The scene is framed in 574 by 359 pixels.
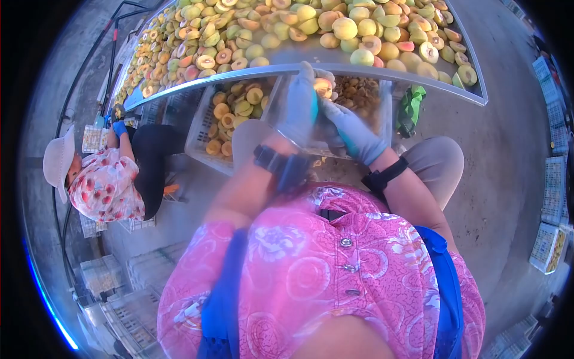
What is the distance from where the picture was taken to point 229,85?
0.715 metres

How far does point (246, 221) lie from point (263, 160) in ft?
0.346

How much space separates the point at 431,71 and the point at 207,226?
580 mm

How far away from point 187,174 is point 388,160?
1.154m

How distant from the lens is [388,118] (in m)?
0.490

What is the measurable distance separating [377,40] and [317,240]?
47.7 centimetres

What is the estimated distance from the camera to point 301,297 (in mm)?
140

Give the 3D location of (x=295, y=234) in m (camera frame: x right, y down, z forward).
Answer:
(-0.008, 0.058, 0.204)

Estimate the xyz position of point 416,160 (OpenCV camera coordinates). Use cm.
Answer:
(23.4, -4.8, 32.5)

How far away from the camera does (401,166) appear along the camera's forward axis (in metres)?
0.298

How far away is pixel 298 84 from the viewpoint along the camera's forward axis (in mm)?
287

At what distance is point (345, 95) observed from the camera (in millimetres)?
660

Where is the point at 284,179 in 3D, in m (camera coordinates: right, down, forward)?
(-0.030, -0.007, 0.309)

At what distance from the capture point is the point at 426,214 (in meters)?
0.264

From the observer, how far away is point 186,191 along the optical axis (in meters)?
1.056

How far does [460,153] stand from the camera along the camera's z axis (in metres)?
0.284

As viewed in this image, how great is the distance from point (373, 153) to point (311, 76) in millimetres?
173

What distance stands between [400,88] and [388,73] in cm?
12.9
